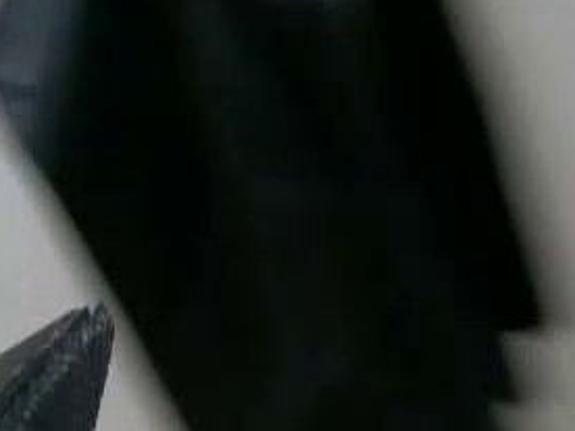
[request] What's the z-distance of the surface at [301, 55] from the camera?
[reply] around 38.8 cm
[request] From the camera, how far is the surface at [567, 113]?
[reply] around 40.3 cm
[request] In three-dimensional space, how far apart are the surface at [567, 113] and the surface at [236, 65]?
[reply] around 19.7 cm
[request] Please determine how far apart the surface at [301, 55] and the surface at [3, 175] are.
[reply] around 25.9 cm
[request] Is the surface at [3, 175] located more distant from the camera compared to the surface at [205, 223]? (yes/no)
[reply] yes
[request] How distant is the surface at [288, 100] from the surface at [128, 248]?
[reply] around 13.9 cm
